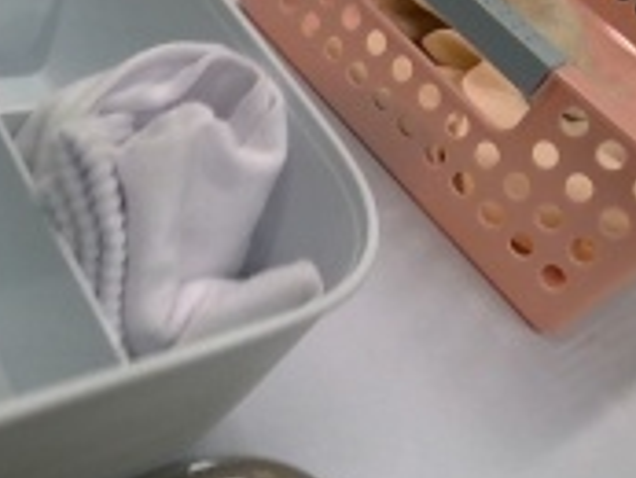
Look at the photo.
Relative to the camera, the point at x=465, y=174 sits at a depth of 30.8 cm.
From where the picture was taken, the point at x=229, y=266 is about 19.0 cm away.
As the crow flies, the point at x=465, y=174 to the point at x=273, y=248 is 12.9 cm.
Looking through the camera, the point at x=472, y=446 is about 25.4 cm away.
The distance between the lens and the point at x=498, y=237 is 30.0 cm.
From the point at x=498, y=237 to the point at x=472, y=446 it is 8.0 cm.
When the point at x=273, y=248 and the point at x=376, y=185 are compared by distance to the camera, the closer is the point at x=273, y=248.
